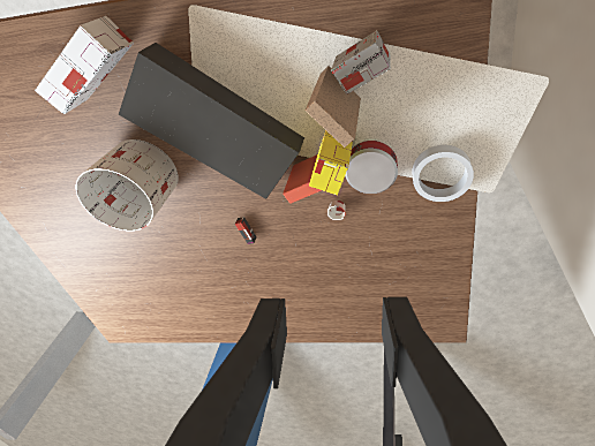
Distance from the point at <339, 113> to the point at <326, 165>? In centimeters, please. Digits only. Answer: 7
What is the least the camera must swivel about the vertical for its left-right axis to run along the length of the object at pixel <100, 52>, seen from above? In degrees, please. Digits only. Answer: 43
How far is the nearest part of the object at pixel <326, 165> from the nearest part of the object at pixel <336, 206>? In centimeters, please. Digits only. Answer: 10
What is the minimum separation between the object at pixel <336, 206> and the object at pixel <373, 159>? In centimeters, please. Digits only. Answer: 5
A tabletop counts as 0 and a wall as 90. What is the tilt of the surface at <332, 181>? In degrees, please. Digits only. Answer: 0
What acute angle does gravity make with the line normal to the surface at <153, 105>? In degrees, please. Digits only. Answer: 0
